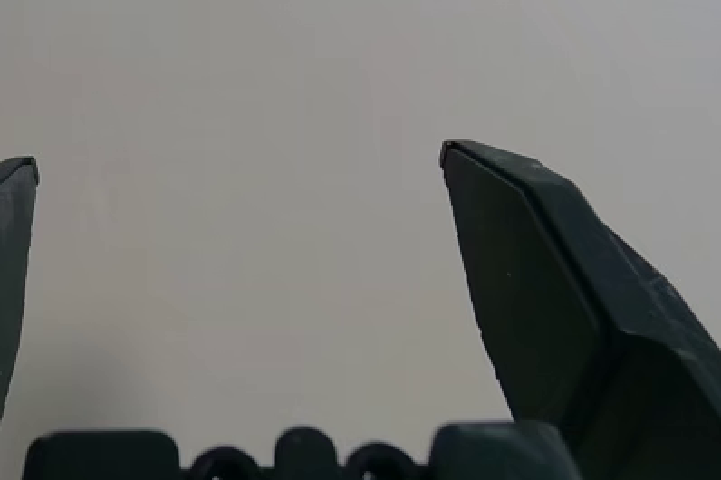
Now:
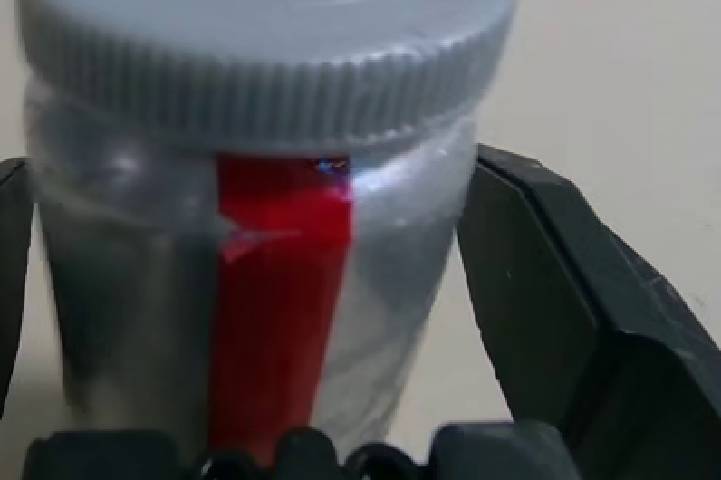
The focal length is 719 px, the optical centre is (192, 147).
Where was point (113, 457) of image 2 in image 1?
on the gripper
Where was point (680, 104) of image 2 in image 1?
out of view
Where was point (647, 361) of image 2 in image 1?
on the gripper
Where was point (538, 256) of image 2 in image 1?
on the gripper
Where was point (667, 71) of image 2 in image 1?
out of view
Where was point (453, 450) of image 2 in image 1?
on the gripper
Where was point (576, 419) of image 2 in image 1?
on the gripper
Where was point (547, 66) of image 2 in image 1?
out of view
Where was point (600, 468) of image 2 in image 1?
on the gripper
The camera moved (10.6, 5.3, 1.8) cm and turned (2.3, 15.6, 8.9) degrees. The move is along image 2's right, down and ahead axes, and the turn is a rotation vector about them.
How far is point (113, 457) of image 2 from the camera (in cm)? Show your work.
In image 1: it moves with the camera, so can't triangulate
Depth ≈ 6.4 cm
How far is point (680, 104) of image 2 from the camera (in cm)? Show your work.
In image 1: out of view, so can't triangulate
Depth ≈ 27.5 cm
